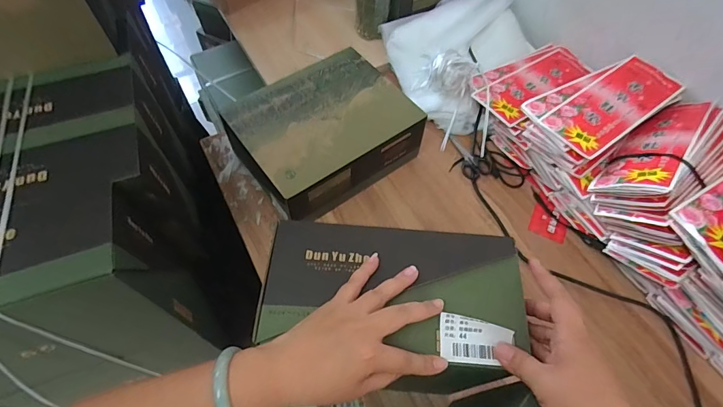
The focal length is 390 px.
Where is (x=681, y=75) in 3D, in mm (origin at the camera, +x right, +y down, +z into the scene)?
(652, -260, 819)

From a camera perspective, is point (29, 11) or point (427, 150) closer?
point (29, 11)

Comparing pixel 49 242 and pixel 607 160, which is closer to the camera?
pixel 49 242

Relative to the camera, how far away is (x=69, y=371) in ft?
1.910

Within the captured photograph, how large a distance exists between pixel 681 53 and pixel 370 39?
0.683 m

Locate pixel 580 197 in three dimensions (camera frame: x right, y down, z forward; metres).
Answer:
(0.416, -0.011, 0.758)

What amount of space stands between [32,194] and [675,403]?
3.225ft

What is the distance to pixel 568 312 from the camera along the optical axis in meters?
0.333

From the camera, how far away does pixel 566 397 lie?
29.0 centimetres

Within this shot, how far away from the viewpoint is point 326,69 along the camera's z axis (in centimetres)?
82.3

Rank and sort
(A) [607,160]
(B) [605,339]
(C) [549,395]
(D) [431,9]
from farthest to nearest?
1. (D) [431,9]
2. (A) [607,160]
3. (B) [605,339]
4. (C) [549,395]

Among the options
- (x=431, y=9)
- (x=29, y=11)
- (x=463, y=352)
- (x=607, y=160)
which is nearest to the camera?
(x=463, y=352)

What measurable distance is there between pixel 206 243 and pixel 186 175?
0.180 m

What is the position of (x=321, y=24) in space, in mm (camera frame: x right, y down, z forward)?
(-112, -498, 1095)

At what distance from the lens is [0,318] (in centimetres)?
43.0

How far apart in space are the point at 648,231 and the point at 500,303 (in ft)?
1.492

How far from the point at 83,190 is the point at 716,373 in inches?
40.18

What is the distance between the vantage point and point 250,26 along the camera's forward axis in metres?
1.076

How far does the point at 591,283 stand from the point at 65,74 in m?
0.968

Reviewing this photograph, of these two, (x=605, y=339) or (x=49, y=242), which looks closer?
(x=49, y=242)

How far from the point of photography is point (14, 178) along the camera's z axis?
1.621 feet

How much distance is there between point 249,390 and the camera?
29.5 centimetres

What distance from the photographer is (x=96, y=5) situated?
581 mm
